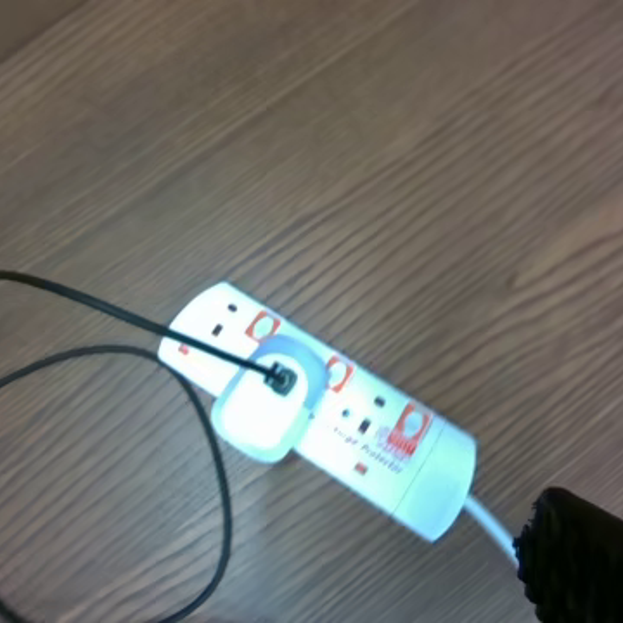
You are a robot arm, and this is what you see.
<question>If I wanted my jaws lined up with the white elongated power strip, how far would I slide sideways in inches? Leave out the unit. Use signs: + is right.</question>
<answer>2.7</answer>
<question>please estimate depth for the white elongated power strip
Answer in inches. Leave out the unit.</question>
<answer>13.1</answer>
